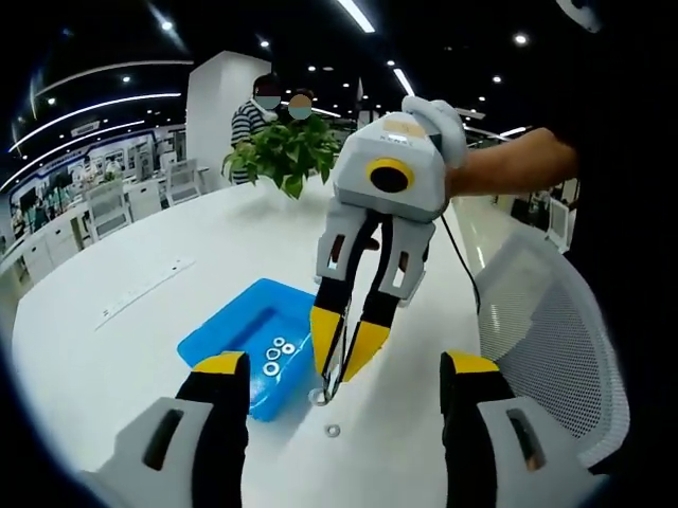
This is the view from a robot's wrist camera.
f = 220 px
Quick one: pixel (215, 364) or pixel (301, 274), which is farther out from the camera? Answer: Looks like pixel (301, 274).
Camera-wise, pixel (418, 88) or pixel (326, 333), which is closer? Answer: Pixel (326, 333) is in front.
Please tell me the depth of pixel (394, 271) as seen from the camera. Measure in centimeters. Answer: I'd estimate 15 cm.
